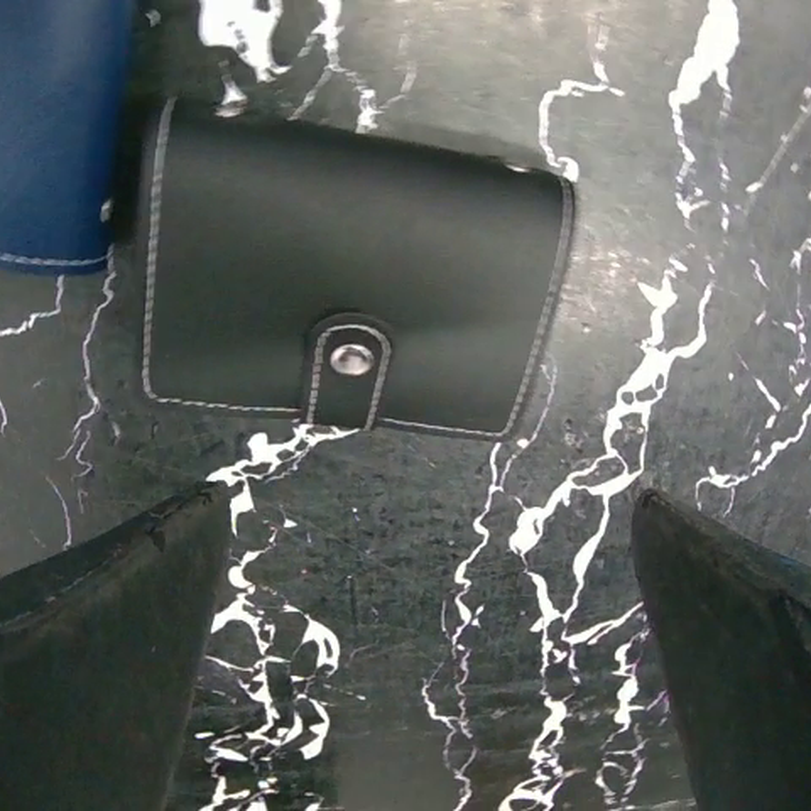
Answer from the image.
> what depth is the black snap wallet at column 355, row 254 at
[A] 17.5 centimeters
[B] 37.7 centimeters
[A]
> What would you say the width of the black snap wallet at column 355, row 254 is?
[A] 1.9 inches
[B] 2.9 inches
[B]
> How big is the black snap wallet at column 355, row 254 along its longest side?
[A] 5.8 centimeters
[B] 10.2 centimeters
[B]
